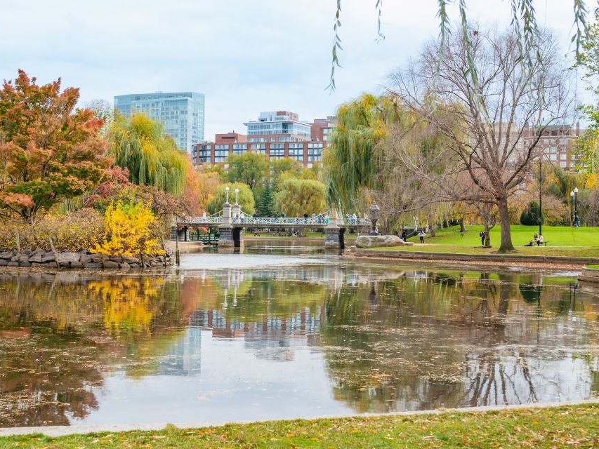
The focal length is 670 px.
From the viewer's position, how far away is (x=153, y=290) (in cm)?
2135

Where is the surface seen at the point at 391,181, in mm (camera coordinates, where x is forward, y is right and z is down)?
(45631, 6298, -2956)

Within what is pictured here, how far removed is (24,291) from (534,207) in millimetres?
59267

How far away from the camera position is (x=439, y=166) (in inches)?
1720

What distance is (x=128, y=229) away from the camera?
31.1m

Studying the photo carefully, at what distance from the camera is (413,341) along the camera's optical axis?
1216 centimetres

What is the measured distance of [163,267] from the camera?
32.6 metres

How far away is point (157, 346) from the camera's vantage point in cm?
1141

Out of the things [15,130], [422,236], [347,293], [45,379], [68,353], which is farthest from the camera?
[422,236]

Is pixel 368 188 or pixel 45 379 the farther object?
pixel 368 188

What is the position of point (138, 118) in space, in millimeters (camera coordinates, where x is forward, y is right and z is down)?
(49744, -12027, -7957)

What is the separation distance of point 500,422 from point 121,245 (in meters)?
26.6

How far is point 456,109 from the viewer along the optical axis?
38303 mm

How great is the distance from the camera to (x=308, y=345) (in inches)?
463

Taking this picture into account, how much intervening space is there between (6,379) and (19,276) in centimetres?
1860

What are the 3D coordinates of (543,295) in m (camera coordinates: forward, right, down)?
(20.65, 7.56, 2.18)

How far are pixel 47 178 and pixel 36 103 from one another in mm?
4039

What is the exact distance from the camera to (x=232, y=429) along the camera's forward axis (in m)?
6.36

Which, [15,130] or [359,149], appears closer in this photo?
[15,130]

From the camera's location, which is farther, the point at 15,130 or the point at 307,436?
the point at 15,130

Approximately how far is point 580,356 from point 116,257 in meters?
24.0

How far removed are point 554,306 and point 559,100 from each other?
20366mm

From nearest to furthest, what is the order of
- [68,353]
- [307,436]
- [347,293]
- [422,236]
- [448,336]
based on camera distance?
[307,436], [68,353], [448,336], [347,293], [422,236]
